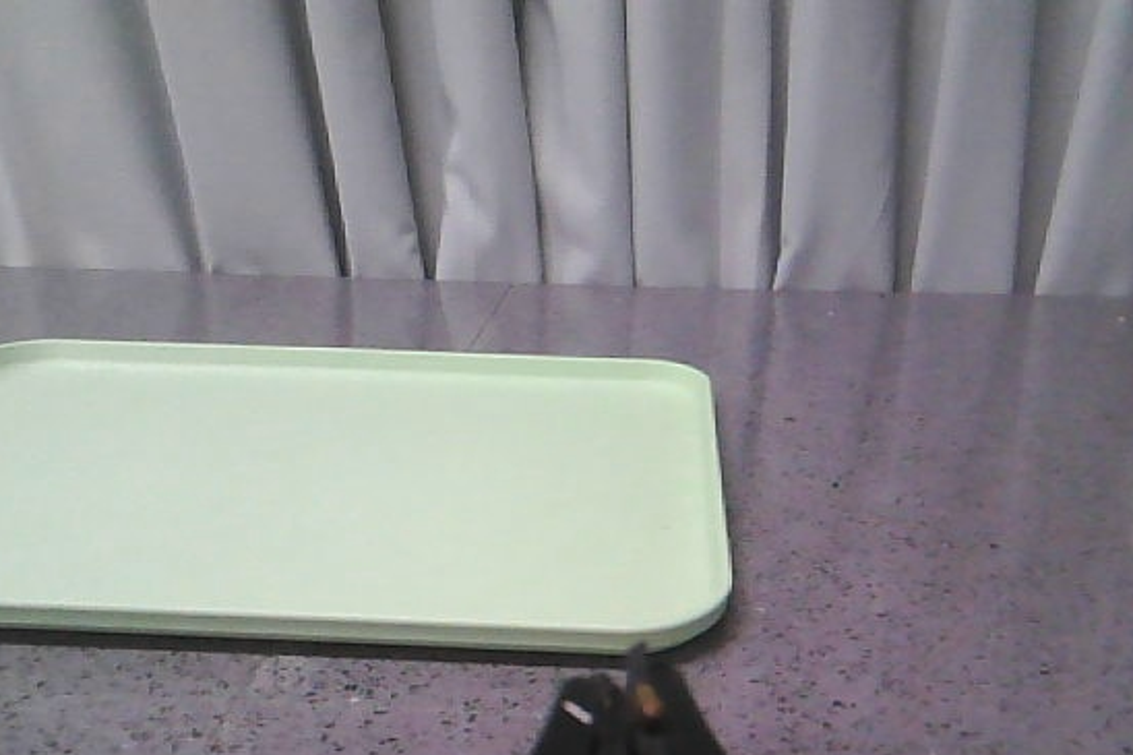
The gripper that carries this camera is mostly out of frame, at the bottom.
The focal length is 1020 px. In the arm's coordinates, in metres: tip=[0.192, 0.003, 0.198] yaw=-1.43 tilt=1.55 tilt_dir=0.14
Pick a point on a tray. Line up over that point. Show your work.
Tray: at (340, 623)
Where the gripper would land: below the image
Error right in the image ~ -0.081 m
Error up in the image ~ 0.159 m
Image right, in the arm's axes = (cos(yaw), sin(yaw)) = (cos(-1.43), sin(-1.43)) = (0.140, -0.990)
Image up, in the arm's axes = (-sin(yaw), cos(yaw)) = (0.990, 0.140)
Move = error right * image right + error up * image up = -0.081 * (0.140, -0.990) + 0.159 * (0.990, 0.140) = (0.146, 0.102) m
New position = tip + move = (0.192, 0.003) + (0.146, 0.102) = (0.338, 0.105) m
Distance to move = sqrt(0.146**2 + 0.102**2) = 0.178 m
Already lined up (within 0.02 m)? 0.178 >= 0.02, so no
